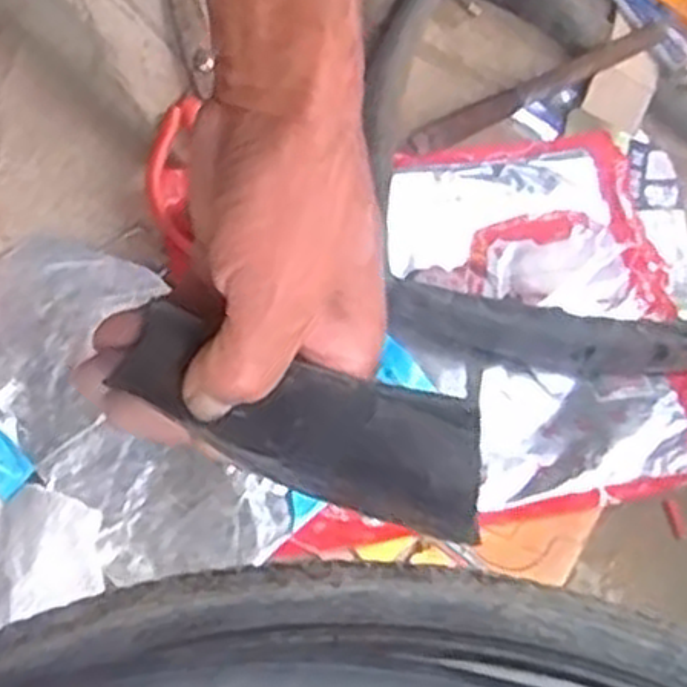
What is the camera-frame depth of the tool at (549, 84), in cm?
68.4
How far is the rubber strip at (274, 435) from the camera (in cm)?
34.4
